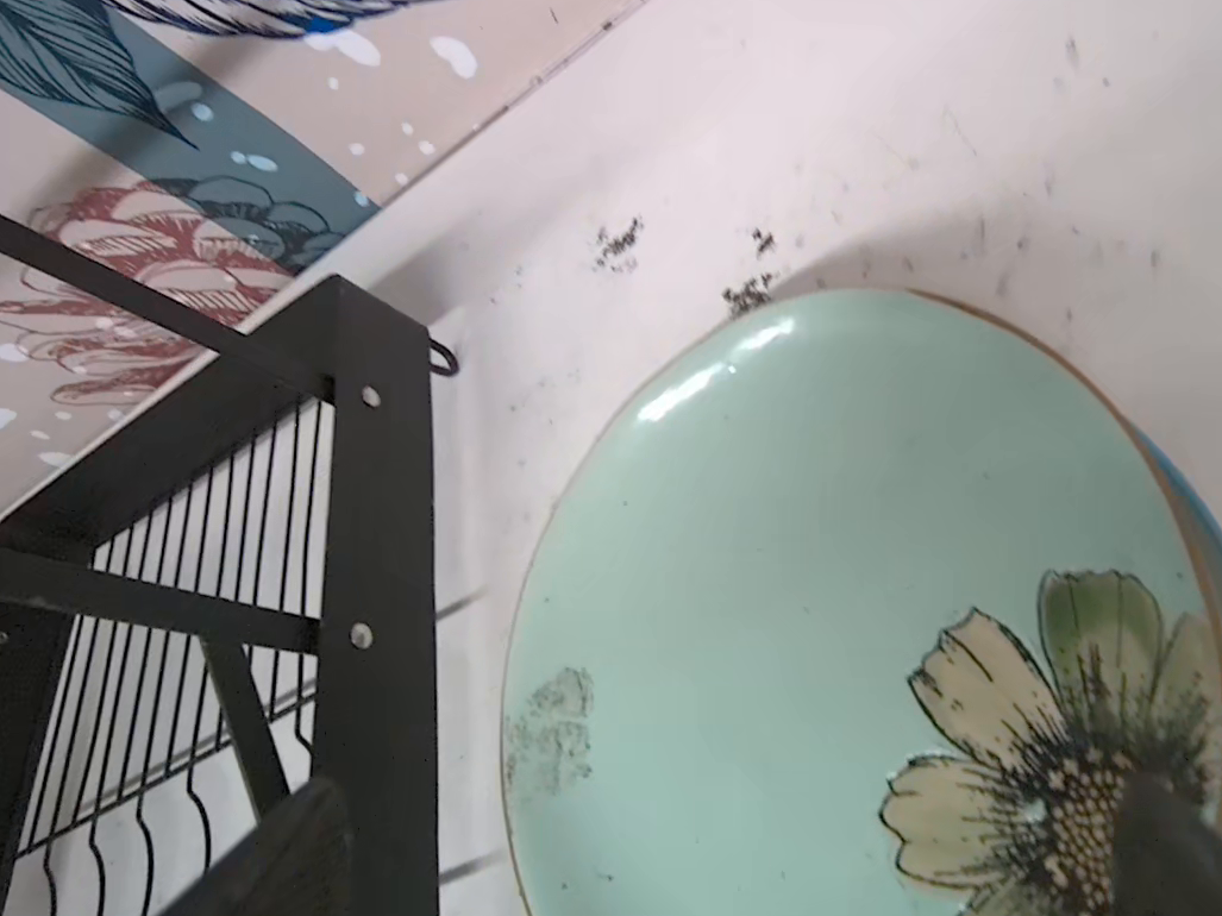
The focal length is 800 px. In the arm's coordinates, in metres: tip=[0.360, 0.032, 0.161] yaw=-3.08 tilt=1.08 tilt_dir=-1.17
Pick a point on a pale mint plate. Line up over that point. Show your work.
Pale mint plate: pixel (888, 602)
Where the gripper would land: (1000, 831)
Gap right in the picture ~ -0.023 m
Gap up in the picture ~ 0.054 m
Picture right, in the arm's axes = (cos(yaw), sin(yaw)) = (cos(-3.08), sin(-3.08)) = (-0.998, -0.062)
Picture up, in the arm's axes = (-sin(yaw), cos(yaw)) = (0.062, -0.998)
Move = gap right * picture right + gap up * picture up = -0.023 * (-0.998, -0.062) + 0.054 * (0.062, -0.998) = (0.026, -0.052) m
New position = tip + move = (0.360, 0.032) + (0.026, -0.052) = (0.386, -0.020) m
Length of the move = sqrt(0.026**2 + (-0.052)**2) = 0.058 m
Already lined up (within 0.02 m)? 0.058 >= 0.02, so no
